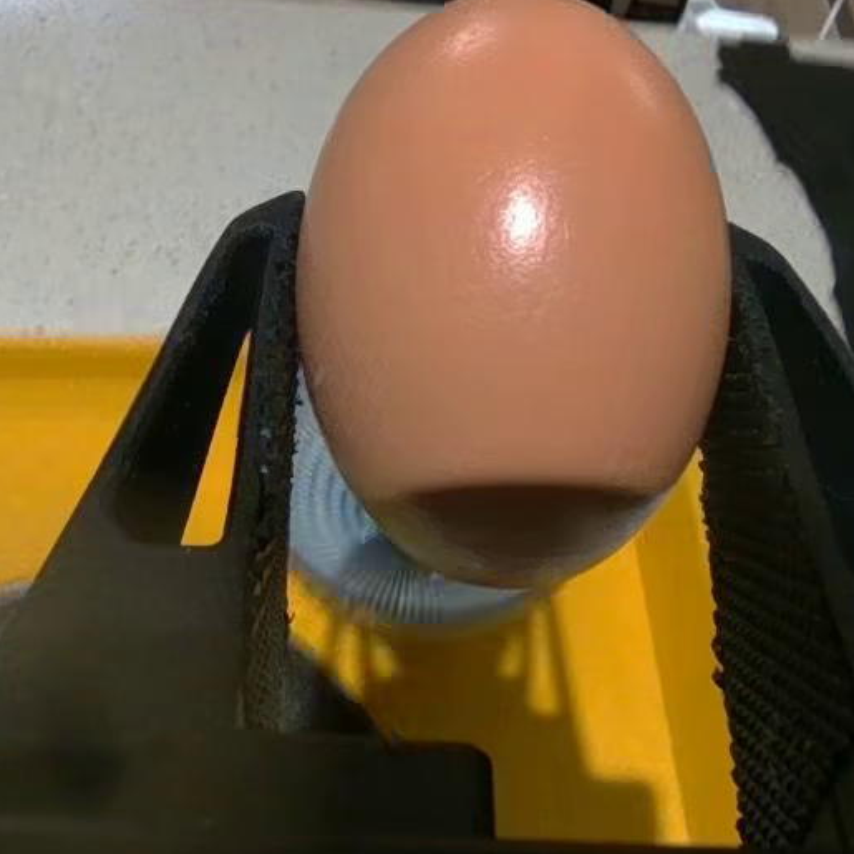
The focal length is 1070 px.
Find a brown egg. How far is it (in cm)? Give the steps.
Position in the image: (468, 455)
Edges: (297, 287), (728, 287)
Span in the image = 728 - 297 = 431 px
Physical span ≈ 3.9 cm
Distance = focal length · physical span / span in the image = 1070 · 3.9 / 431 = 9.7 cm
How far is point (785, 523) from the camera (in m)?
0.08
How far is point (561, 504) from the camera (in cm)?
9.2
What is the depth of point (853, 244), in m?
0.47
